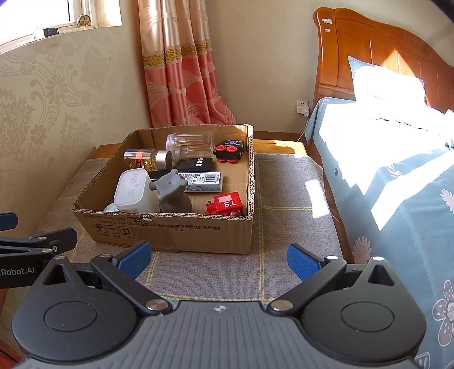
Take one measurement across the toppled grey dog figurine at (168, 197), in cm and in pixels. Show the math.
True size ≈ 3.7 cm
Edge pixels: (159, 202), (185, 189)
Size in pixels = √((185 − 159)² + (202 − 189)²) = 29 px
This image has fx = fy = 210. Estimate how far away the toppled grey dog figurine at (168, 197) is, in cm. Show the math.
Distance = focal length × true size / size in pixels = 210 × 3.7 / 29 = 26.8 cm
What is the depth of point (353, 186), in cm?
74.4
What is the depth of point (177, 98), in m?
0.854
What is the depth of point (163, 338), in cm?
4.2
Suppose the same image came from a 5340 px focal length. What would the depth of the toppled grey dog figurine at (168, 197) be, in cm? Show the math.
Distance = focal length × true size / size in pixels = 5340 × 3.7 / 29 = 681.3 cm
